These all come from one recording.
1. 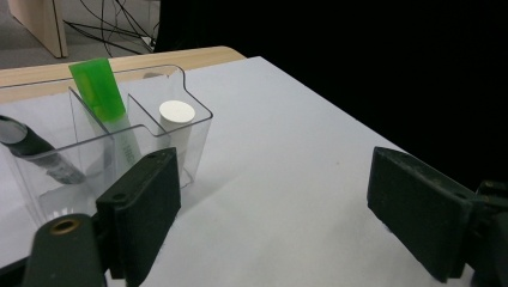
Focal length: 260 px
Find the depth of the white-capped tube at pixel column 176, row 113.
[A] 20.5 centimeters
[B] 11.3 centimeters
A
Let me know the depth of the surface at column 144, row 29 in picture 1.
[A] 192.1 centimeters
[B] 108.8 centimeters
A
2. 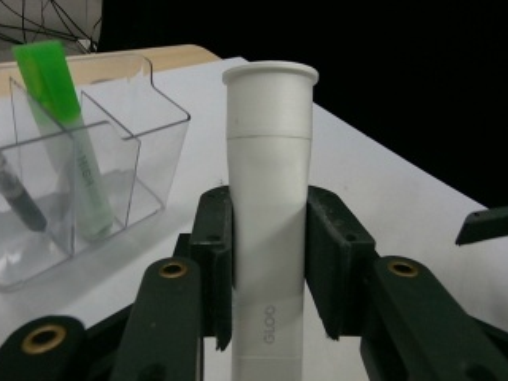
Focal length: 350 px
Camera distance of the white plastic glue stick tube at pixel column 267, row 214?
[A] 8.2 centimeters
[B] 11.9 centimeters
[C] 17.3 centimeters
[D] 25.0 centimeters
A
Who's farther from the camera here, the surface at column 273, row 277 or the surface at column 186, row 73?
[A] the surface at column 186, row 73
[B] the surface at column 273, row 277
A
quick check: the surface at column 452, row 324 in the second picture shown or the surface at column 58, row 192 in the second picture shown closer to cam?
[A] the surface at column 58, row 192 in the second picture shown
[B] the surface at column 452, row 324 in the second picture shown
B
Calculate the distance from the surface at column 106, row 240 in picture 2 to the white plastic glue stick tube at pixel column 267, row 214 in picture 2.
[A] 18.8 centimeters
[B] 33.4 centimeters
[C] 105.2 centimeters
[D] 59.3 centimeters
A
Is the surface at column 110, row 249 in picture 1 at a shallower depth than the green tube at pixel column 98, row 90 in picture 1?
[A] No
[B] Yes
B
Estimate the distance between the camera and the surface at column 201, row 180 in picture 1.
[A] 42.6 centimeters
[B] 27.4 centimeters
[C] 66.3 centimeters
B
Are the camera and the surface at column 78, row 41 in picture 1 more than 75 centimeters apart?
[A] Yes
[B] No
A
